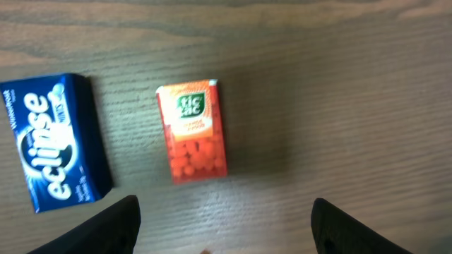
Report the longest visible dimension of the orange box at pixel (192, 130). I need it in centimetres. Answer: 6.1
Tell me the width of the orange box at pixel (192, 130) in the real world. I need it in centimetres. Answer: 3.6
depth of the blue box at pixel (57, 141)
I need it in centimetres. Answer: 13.1
